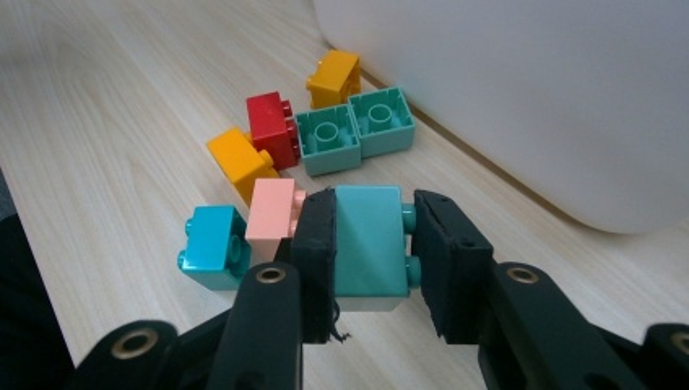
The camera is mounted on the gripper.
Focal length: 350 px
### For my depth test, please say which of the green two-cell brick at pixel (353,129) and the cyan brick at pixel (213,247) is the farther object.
The more distant is the green two-cell brick.

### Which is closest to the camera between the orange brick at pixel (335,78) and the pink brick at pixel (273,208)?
Should be the pink brick.

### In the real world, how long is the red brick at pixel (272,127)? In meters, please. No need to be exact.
I'd say 0.04m.

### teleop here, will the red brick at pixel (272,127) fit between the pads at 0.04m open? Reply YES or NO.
YES

